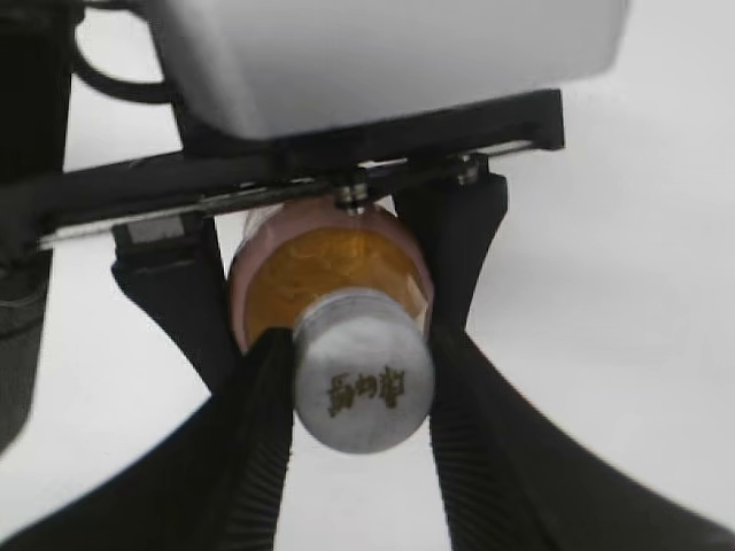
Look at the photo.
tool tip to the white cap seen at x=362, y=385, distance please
approx 1.4 cm

